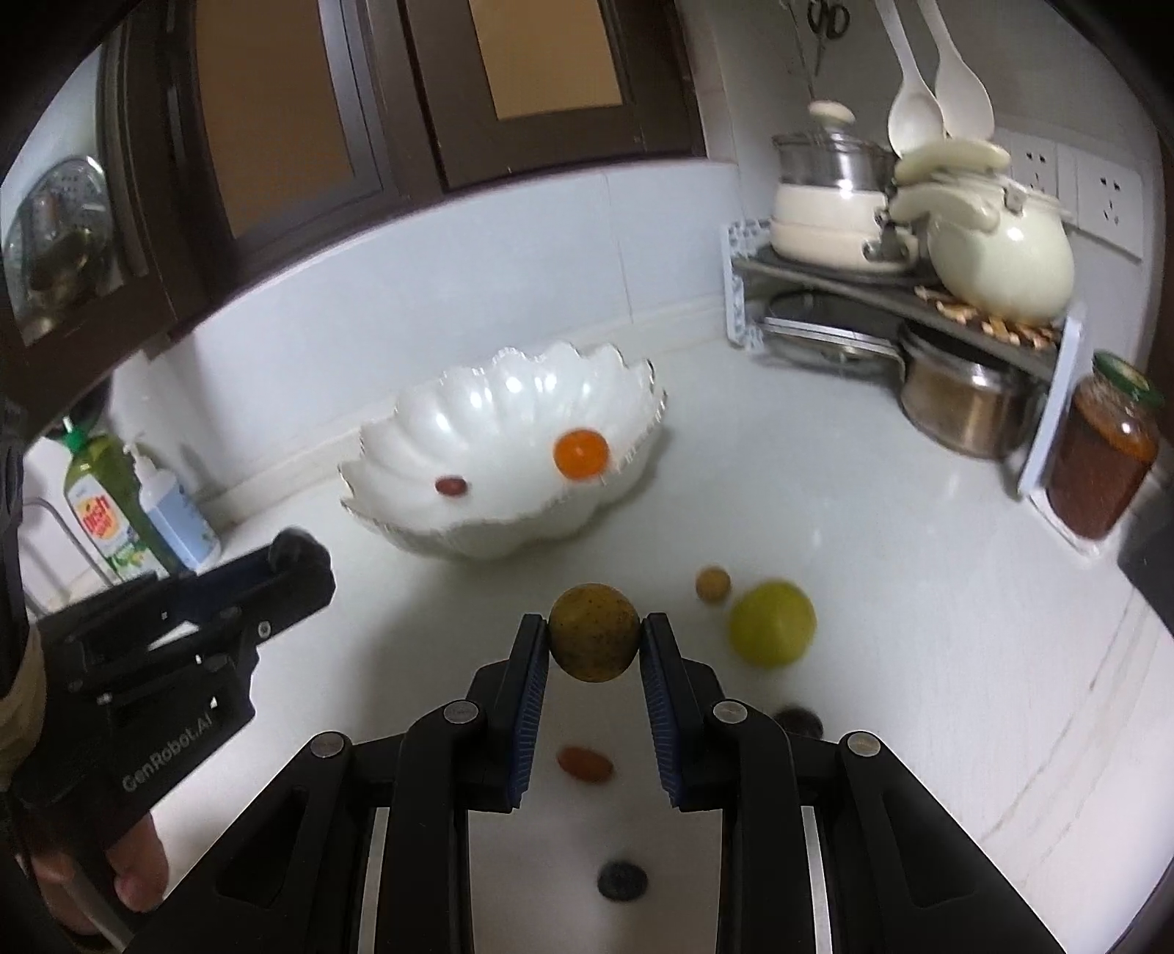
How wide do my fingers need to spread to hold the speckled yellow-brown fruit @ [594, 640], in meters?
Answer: 0.024 m or so.
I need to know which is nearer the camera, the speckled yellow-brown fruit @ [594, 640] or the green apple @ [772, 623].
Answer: That's the speckled yellow-brown fruit.
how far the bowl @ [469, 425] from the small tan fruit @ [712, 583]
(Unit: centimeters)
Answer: roughly 31.2 cm
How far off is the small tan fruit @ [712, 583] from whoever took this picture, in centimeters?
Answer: 26.4 cm, roughly.
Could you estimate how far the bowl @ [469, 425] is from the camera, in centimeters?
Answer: 46.2 cm, roughly.
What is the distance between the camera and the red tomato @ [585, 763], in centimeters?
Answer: I'd estimate 19.6 cm.
